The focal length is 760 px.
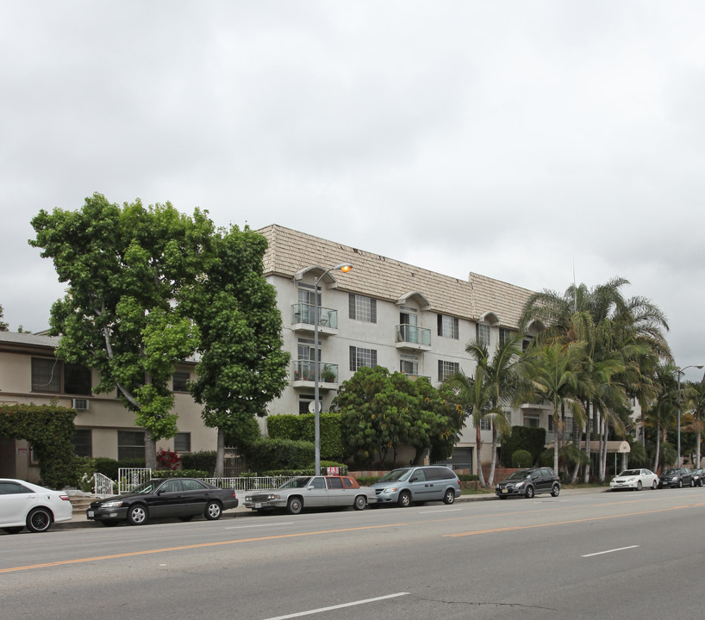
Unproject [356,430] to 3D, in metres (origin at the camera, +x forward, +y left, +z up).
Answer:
(35.84, -0.18, -5.70)

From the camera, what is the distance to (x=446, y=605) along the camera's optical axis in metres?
8.25

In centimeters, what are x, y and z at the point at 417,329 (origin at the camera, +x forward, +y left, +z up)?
(4391, -378, -113)

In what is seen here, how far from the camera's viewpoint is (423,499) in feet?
93.6

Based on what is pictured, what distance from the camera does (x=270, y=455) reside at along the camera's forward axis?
32.8 m

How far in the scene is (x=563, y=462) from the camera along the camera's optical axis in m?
48.2

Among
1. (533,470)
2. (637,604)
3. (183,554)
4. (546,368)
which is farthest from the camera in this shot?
(546,368)

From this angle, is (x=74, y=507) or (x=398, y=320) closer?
(x=74, y=507)

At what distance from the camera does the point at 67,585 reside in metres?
9.44

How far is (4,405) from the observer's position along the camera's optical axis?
26.0 metres

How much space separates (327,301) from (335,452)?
8464 millimetres

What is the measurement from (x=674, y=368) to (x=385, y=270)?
27.5m

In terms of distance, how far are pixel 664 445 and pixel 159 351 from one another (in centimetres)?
4782

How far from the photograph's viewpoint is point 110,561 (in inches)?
461

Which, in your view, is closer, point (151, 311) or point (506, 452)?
point (151, 311)

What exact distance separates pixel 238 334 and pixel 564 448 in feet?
82.9

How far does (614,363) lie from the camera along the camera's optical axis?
1762 inches

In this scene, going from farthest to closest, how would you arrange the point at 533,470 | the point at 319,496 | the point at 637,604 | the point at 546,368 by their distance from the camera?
the point at 546,368 → the point at 533,470 → the point at 319,496 → the point at 637,604

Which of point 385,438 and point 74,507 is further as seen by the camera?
point 385,438

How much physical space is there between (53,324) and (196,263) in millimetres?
6033

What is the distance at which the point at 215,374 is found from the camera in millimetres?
30016

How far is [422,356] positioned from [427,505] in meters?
16.0

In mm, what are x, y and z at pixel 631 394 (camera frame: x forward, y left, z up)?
(53094, -19582, -5962)
